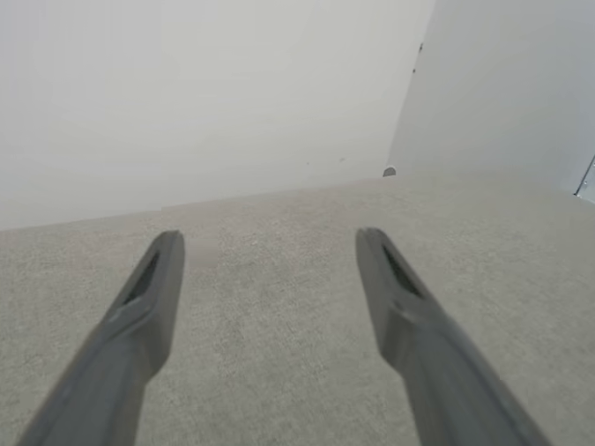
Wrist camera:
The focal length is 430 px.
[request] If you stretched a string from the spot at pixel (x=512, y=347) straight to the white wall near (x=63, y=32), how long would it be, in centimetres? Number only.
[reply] 44.1
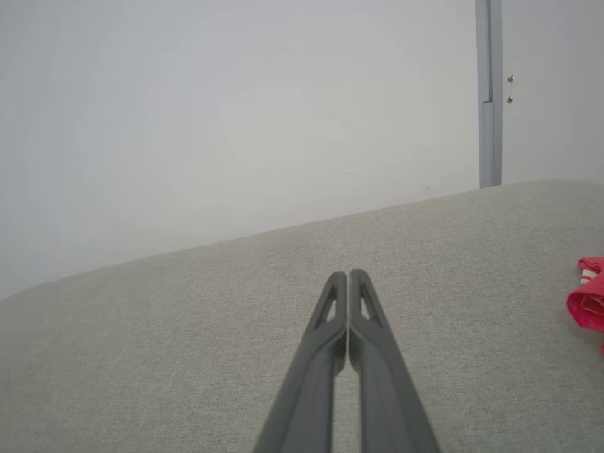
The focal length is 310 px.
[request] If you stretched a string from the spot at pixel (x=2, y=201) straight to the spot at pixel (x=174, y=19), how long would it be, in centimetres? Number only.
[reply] 56.8
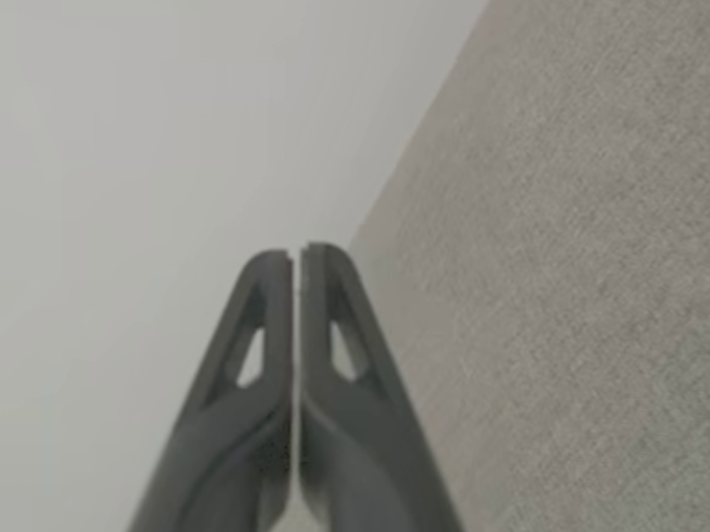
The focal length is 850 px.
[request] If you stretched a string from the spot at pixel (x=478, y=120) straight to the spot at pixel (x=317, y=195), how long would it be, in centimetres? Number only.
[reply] 24.2
